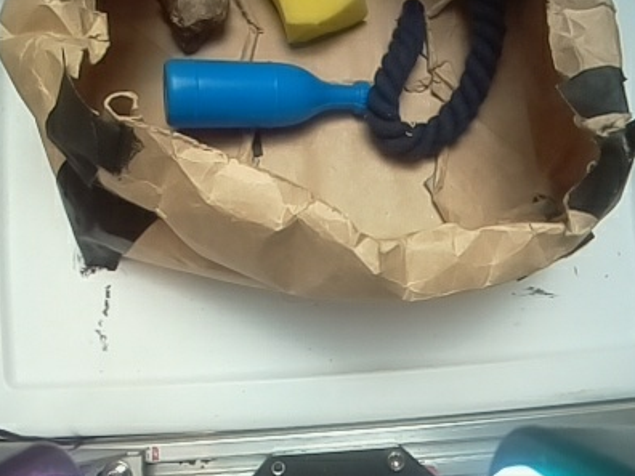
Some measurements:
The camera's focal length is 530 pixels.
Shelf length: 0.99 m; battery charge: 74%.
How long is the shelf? The shelf is 0.99 m long.
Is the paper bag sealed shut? No, its top is wide open.
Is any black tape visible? Yes, there is.
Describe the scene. An open brown paper bag with crumpled edges and black tape sits on a white surface. Inside are a blue bottle-shaped object, a dark rope, part of something yellow and a brown lump. Parts of a gripper or robot show along the bottom edge.
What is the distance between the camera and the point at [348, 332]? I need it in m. Depth: 0.283 metres.
